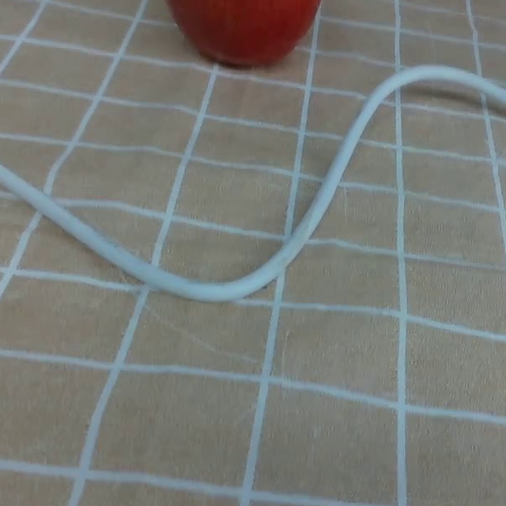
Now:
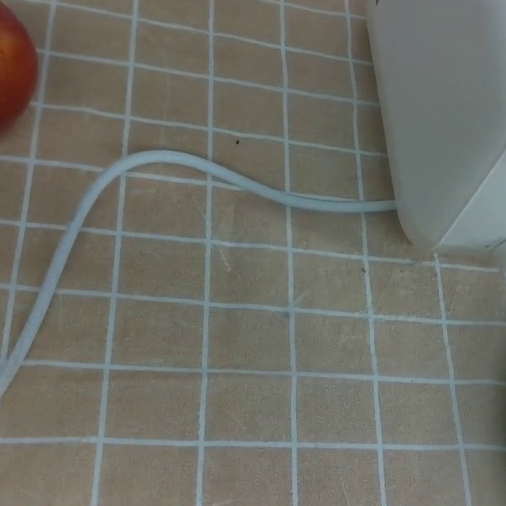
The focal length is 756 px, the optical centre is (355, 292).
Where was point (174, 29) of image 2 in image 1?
[433, 11]
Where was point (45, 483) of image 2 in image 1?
[341, 351]
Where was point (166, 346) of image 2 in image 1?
[463, 244]
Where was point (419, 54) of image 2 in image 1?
out of view
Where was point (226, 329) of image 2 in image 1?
out of view
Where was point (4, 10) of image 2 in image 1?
out of view
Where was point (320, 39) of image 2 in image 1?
out of view
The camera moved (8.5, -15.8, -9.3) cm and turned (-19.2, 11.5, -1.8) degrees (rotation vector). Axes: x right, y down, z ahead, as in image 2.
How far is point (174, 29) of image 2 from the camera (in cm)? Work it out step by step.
Match in image 1: (433, 11)
Lens distortion: small
Corrected for the turn = (433, 11) rotated by (19.2, -11.5, 1.8) degrees = (295, -332)
Disparity in y = -332 − 29 = -361 px
Pixels from centre = -332 − 292 = -624 px
Depth = (focal length × move down − pixels from centre × move ahead) ÷ disparity = (756 × (-15.8) − (-624) × (-9.3)) ÷ (-361) = (-11944.8 − 5803.2) ÷ (-361) = -17748 ÷ (-361) = 49.2 cm
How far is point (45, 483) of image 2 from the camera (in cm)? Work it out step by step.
Match in image 1: (341, 351)
Lens distortion: small
Corrected for the turn = (341, 351) rotated by (19.2, -11.5, 1.8) degrees = (184, 87)
Disparity in y = 87 − 483 = -396 px
Pixels from centre = 87 − 292 = -205 px
Depth = (focal length × move down − pixels from centre × move ahead) ÷ disparity = (756 × (-15.8) − (-205) × (-9.3)) ÷ (-396) = (-11944.8 − 1906.5) ÷ (-396) = -13851.3 ÷ (-396) = 35.0 cm
